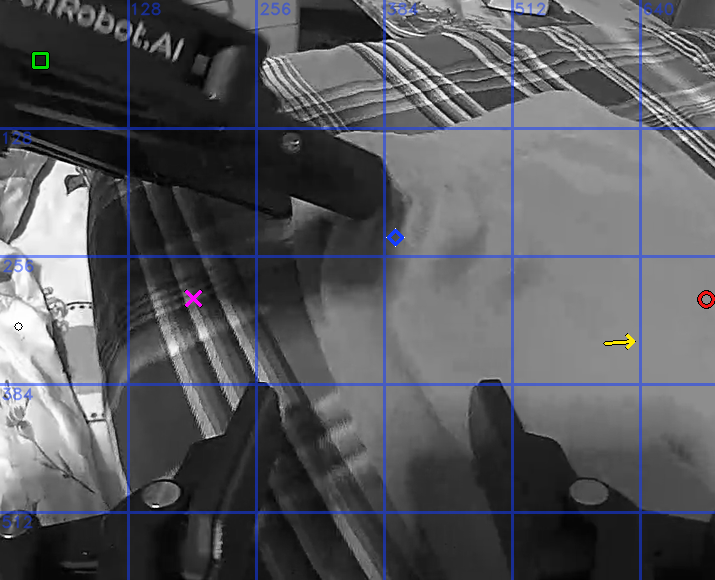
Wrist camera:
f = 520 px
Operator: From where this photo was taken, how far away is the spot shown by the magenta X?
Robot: 161 millimeters.
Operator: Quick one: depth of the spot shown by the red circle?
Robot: 150 millimeters.
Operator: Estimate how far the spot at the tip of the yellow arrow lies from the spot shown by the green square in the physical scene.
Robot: 165 millimeters.
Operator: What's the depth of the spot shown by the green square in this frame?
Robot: 62 millimeters.
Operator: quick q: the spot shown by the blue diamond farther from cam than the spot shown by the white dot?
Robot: Nope.
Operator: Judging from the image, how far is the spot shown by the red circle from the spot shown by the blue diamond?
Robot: 112 millimeters.
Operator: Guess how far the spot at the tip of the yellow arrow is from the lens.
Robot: 143 millimeters.
